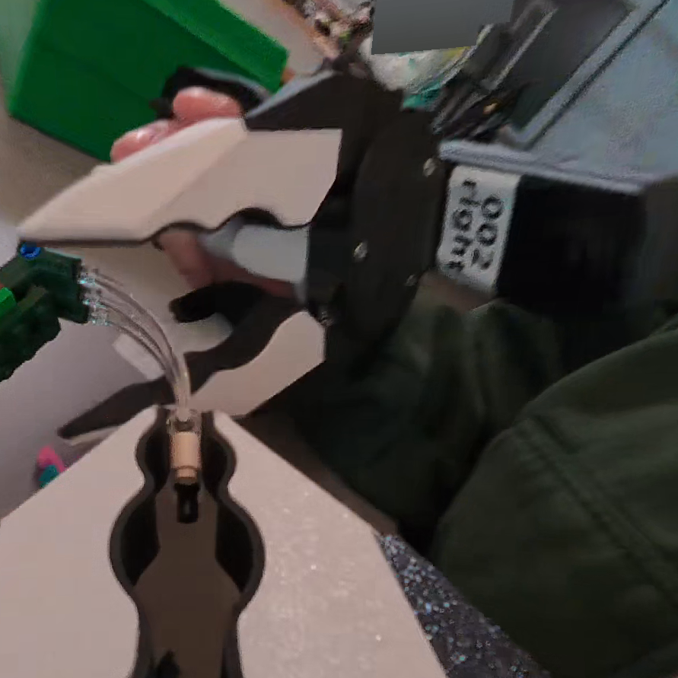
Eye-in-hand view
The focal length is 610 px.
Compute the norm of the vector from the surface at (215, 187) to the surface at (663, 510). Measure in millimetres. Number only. 203
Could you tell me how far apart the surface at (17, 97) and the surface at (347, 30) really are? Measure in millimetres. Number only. 3237
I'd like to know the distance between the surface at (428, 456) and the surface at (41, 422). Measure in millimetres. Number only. 215
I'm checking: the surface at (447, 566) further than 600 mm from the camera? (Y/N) N
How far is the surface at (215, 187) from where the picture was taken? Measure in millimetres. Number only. 168
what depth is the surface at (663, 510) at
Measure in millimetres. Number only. 256
